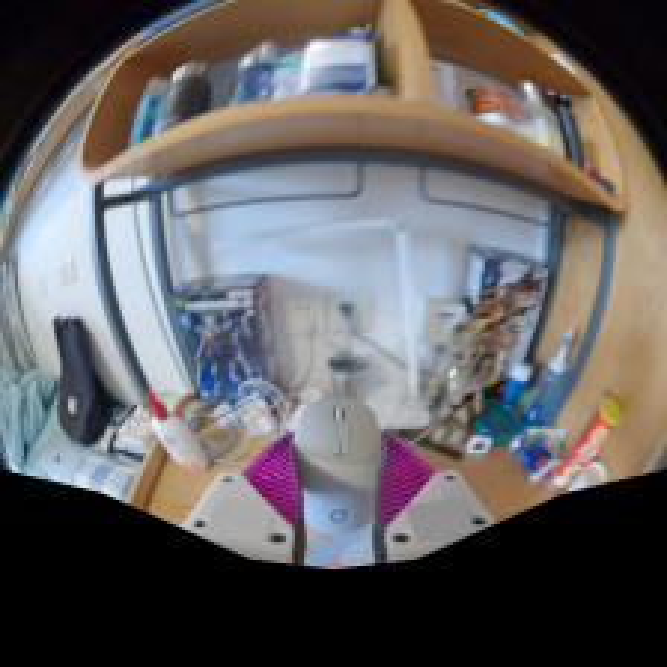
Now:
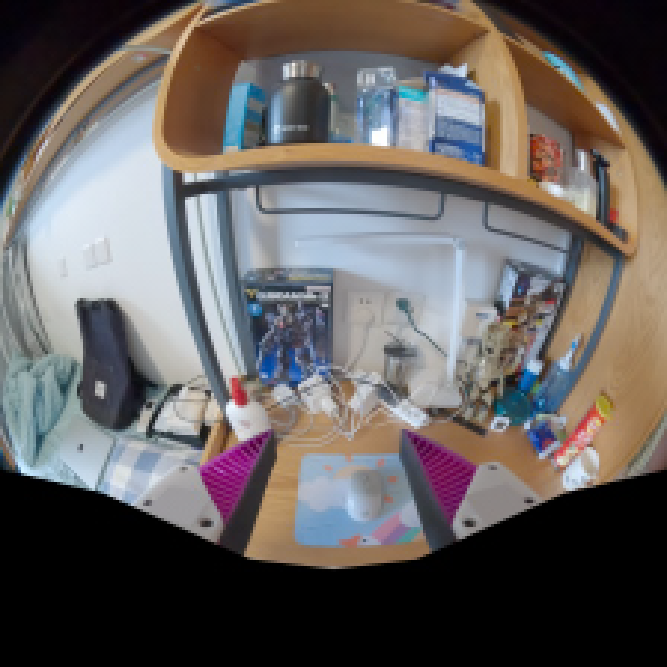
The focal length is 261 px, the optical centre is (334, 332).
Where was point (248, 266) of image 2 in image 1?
[182, 278]
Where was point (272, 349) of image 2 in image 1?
[207, 365]
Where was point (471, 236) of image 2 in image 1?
[422, 222]
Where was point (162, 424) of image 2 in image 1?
[120, 441]
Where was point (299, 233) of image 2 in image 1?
[227, 238]
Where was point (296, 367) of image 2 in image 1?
[233, 384]
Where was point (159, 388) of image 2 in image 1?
[124, 408]
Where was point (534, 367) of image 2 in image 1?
[520, 374]
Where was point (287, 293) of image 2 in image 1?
[211, 301]
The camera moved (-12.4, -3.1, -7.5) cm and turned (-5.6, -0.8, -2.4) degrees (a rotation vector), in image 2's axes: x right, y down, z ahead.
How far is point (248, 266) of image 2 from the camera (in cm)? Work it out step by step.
Same point in image 1: (182, 278)
Lens distortion: too large to triangulate
Estimated depth: about 57.4 cm
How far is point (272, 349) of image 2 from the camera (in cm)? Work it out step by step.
Same point in image 1: (207, 365)
Lens distortion: too large to triangulate
Estimated depth: about 60.4 cm
